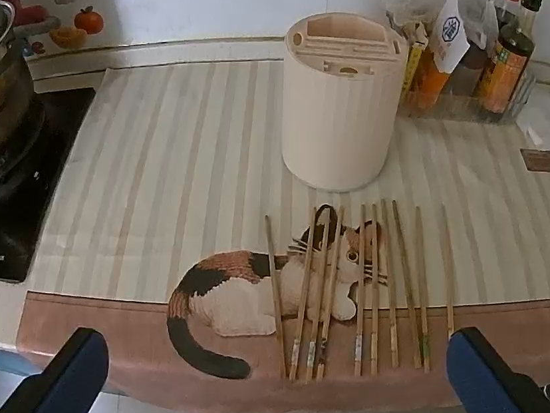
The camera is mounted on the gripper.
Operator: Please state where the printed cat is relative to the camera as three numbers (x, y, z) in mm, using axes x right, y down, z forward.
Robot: -36, 102, 496
